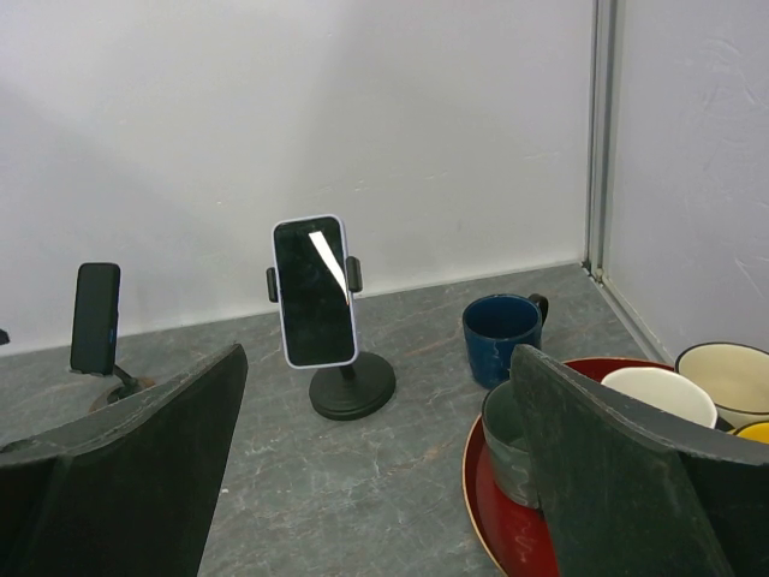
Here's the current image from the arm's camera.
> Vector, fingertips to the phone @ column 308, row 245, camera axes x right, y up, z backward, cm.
(-7.1, 6.4, -31.3)
